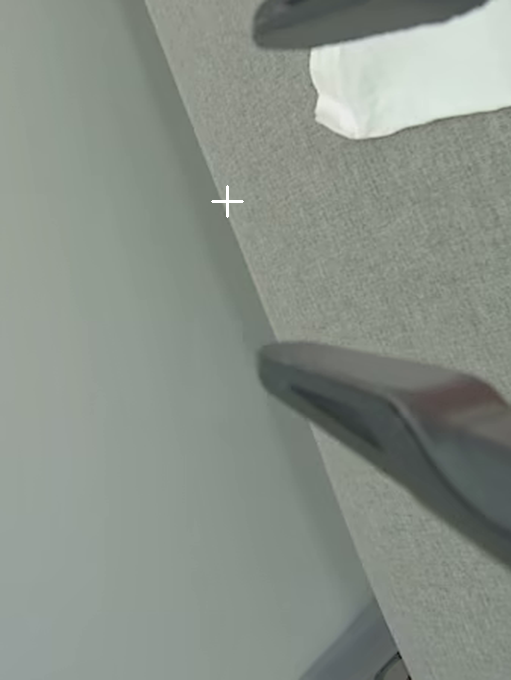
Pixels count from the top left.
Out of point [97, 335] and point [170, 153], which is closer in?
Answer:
point [97, 335]
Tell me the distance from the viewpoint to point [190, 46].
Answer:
33cm
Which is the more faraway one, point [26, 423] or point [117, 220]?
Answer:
point [117, 220]
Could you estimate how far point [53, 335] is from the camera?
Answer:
43cm
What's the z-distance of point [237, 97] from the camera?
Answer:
32cm
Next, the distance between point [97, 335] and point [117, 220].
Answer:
8cm
